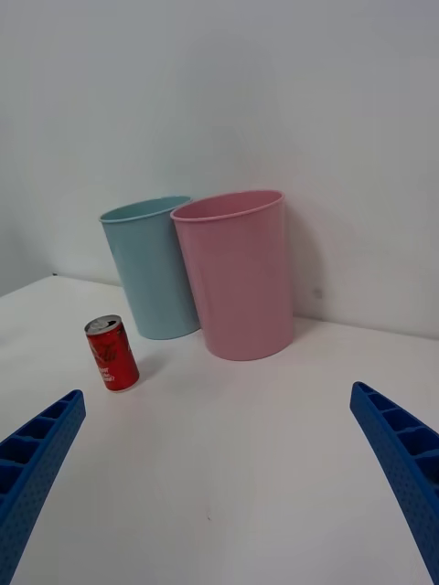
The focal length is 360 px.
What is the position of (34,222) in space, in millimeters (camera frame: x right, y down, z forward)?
(-549, -220, 1081)

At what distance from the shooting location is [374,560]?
0.895 feet

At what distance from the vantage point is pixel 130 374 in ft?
1.706

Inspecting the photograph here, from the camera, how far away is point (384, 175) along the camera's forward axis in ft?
1.497

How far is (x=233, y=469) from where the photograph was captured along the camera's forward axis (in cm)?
37.1

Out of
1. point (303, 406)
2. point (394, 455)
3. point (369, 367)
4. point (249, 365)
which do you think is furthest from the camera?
point (249, 365)

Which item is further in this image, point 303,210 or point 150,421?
point 303,210

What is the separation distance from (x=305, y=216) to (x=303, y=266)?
84 millimetres

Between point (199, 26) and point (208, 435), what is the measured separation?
56.2 cm

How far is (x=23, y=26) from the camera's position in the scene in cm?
74.0

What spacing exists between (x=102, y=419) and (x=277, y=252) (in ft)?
1.063

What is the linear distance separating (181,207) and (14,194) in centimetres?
78.7

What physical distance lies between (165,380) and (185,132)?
411 mm

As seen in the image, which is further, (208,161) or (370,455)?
(208,161)

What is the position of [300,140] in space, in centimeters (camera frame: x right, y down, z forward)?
(11.8, -21.7, 50.0)

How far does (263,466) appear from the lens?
36.6 cm

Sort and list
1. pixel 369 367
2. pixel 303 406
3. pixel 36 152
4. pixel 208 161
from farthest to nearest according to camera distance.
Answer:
pixel 36 152 → pixel 208 161 → pixel 369 367 → pixel 303 406

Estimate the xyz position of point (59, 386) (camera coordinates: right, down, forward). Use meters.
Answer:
(-0.246, 0.144, 0.565)

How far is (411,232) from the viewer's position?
1.530 feet

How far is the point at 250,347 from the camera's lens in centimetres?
52.8

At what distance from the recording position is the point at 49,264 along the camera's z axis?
1.134 metres

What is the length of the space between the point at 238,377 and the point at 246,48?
0.456m

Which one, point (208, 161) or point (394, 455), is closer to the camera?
point (394, 455)
